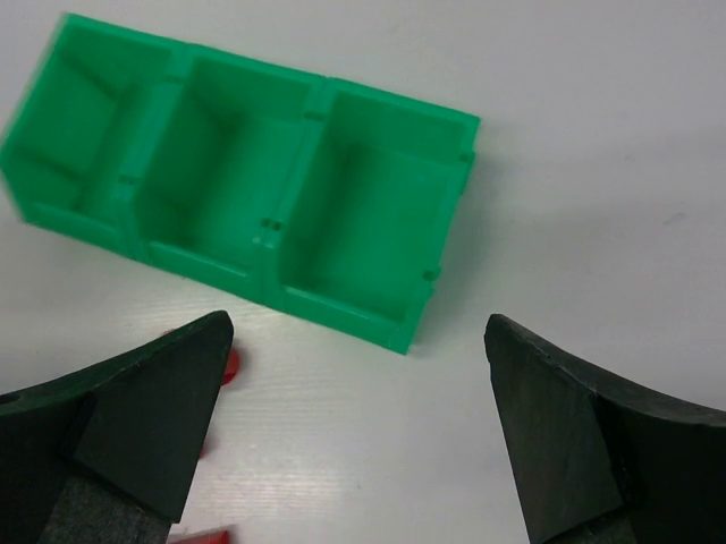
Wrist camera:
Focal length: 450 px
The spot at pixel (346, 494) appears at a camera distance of 13.7 inches.
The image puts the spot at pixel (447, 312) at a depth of 14.5 inches.
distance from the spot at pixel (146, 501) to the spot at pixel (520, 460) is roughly 3.5 inches
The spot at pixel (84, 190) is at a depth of 16.5 inches.
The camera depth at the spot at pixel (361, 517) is 13.5 inches.
